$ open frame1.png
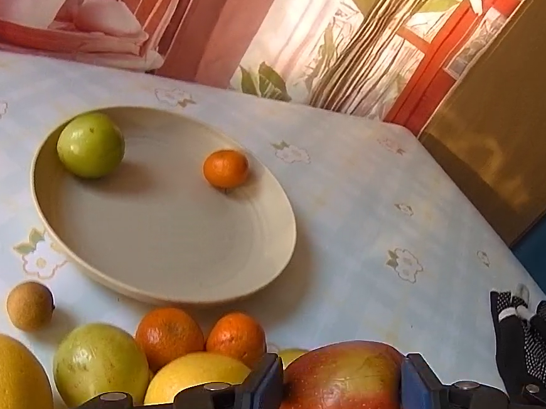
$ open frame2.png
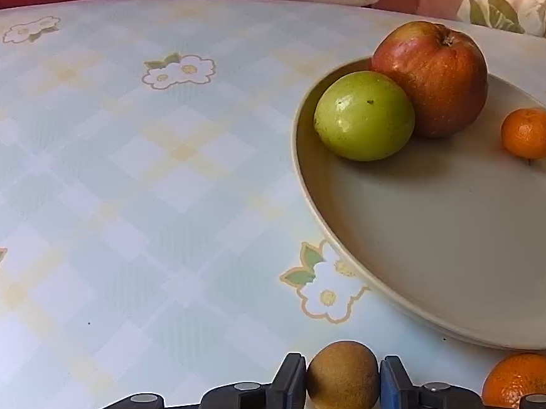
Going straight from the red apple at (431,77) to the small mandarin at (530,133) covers 7.5 cm.
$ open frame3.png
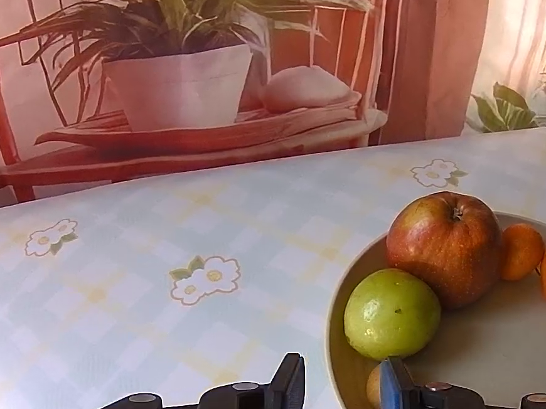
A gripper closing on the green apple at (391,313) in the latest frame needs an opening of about 4.7 cm.
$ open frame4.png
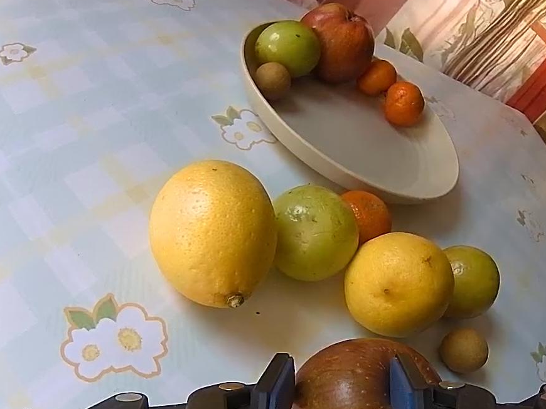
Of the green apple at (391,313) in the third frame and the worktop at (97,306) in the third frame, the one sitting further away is the worktop.
